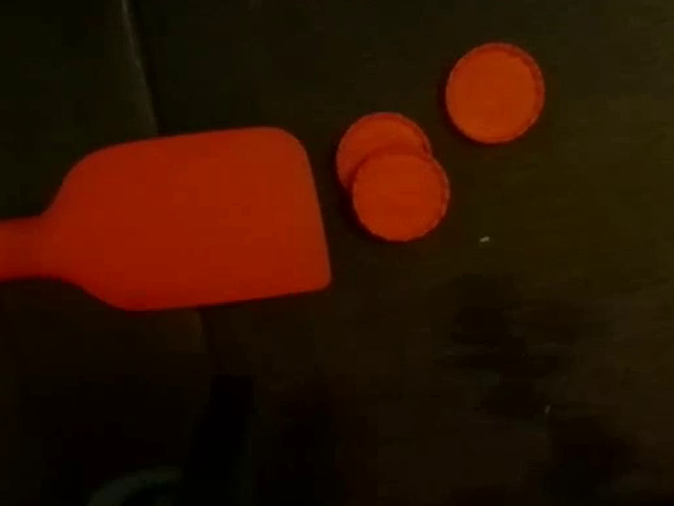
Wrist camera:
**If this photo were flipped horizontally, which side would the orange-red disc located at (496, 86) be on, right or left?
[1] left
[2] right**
[1]

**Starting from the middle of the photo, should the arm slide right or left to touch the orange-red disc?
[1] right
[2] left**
[1]

